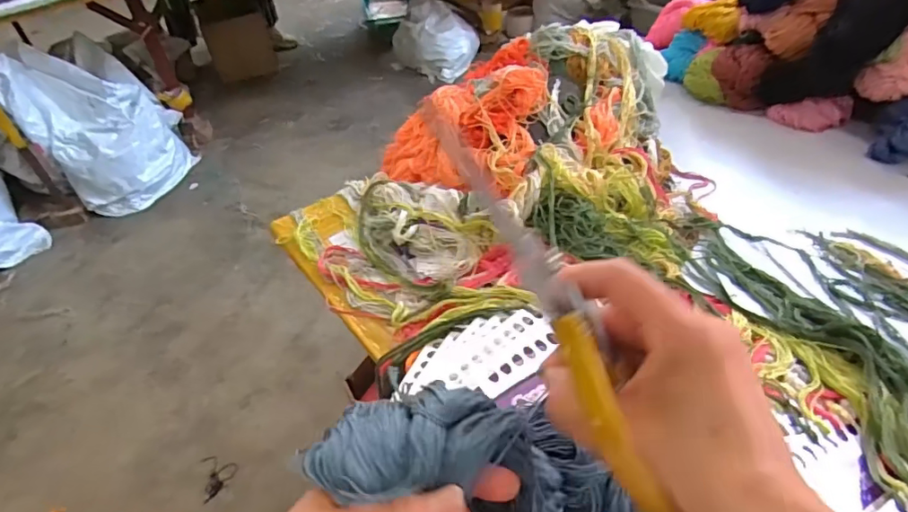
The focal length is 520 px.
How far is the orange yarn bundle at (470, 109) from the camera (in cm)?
71.0
